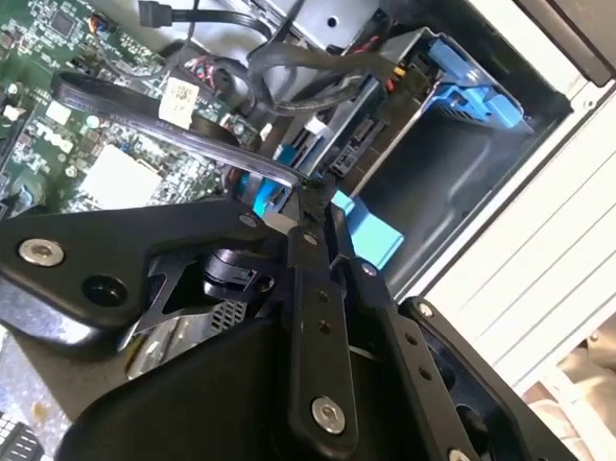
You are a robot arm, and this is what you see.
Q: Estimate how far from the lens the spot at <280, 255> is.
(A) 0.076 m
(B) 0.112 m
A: B
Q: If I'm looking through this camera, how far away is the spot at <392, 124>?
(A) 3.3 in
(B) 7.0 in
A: B
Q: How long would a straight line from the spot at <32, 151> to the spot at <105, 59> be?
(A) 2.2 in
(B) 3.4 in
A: B
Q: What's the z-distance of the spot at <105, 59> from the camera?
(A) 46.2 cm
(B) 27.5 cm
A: B
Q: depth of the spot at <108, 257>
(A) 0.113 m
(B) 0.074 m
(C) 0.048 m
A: B
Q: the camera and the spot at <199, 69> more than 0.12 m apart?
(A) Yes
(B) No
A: A
